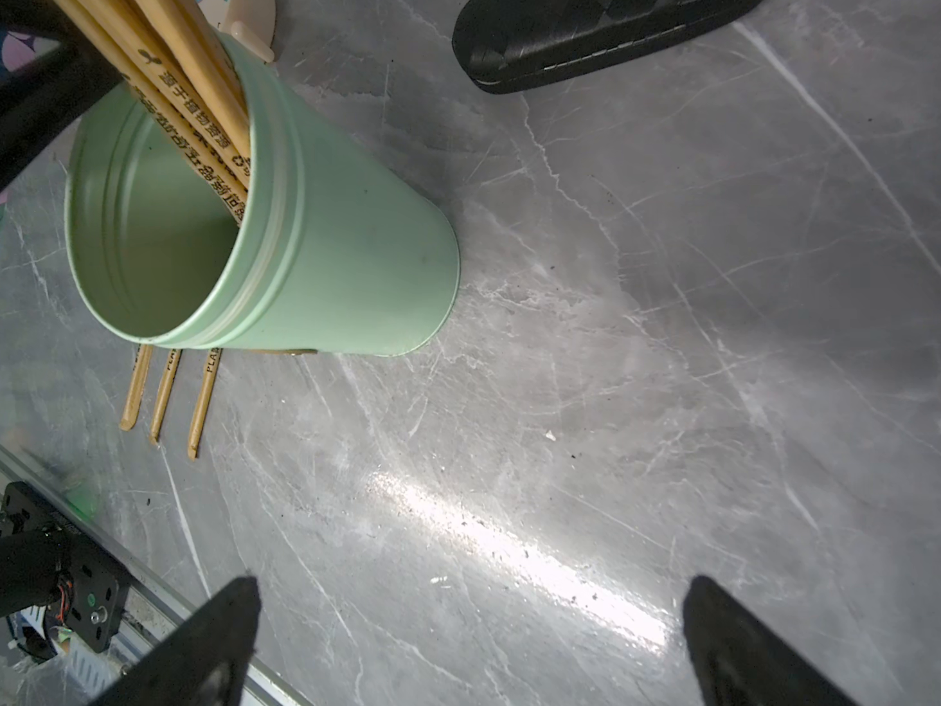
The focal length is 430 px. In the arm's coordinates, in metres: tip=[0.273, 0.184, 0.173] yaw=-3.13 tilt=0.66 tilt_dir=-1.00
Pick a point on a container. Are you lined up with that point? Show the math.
Container: pixel (342, 246)
Going straight down, the gripper lands at: (569, 477)
Error right in the image ≈ -0.067 m
Error up in the image ≈ 0.096 m
Image right, in the arm's axes = (cos(yaw), sin(yaw)) = (cos(-3.13), sin(-3.13)) = (-1.000, -0.012)
Image up, in the arm's axes = (-sin(yaw), cos(yaw)) = (0.012, -1.000)
Move = error right × image right + error up × image up = -0.067 × (-1.000, -0.012) + 0.096 × (0.012, -1.000) = (0.068, -0.095) m
Target = tip + move = (0.273, 0.184) + (0.068, -0.095) = (0.341, 0.089) m
Length of the move = √(0.068² + (-0.095)²) = 0.117 m
Lined up (within 0.02 m)? 0.117 ≥ 0.02, so no
